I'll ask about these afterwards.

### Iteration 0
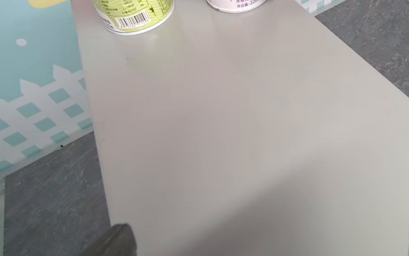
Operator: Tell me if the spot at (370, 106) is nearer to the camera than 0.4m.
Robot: Yes
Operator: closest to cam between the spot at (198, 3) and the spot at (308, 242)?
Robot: The spot at (308, 242)

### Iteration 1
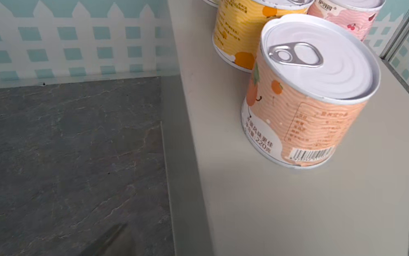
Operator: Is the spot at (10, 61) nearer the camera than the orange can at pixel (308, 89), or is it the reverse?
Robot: The orange can at pixel (308, 89)
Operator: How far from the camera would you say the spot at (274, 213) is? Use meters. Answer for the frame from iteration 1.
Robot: About 0.161m
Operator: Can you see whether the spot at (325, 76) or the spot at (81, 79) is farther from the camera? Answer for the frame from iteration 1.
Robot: The spot at (81, 79)

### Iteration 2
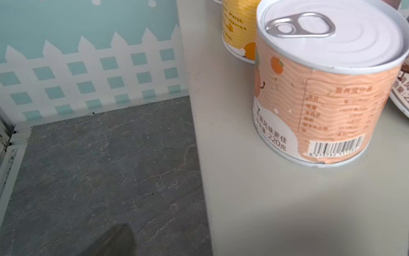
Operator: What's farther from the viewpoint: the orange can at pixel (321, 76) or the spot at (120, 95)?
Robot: The spot at (120, 95)
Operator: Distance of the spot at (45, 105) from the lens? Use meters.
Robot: About 0.703m

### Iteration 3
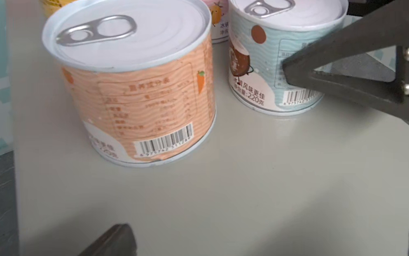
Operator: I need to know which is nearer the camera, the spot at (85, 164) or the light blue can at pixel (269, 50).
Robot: The light blue can at pixel (269, 50)
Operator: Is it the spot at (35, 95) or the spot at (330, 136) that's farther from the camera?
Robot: The spot at (35, 95)
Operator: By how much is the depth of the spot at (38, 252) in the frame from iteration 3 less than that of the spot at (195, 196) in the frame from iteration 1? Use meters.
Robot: 0.043m
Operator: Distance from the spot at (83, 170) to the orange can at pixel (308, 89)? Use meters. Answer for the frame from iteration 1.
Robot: About 0.501m
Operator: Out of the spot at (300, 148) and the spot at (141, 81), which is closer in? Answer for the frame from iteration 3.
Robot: The spot at (141, 81)
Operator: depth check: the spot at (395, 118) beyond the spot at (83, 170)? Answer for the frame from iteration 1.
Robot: No
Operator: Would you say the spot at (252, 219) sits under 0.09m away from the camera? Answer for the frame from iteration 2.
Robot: No
